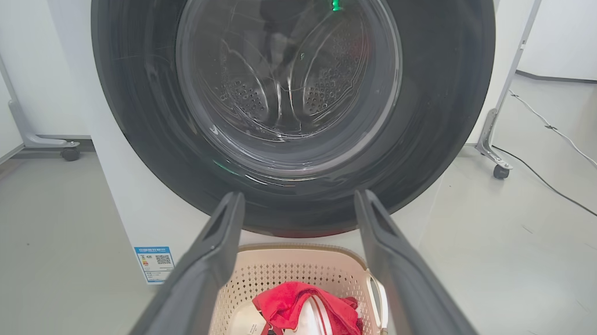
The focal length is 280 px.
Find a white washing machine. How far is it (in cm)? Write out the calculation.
Pixel: (232, 52)
Endpoints: (86, 114), (478, 114)
Size in the image = 478 − 86 = 392 px
Physical size ≈ 53.7 cm
Depth = focal length × physical size ÷ size in the image = 280 × 53.7 ÷ 392 = 38.4 cm
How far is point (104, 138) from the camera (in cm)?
44.4
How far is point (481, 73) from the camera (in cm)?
30.6
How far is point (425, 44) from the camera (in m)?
0.333
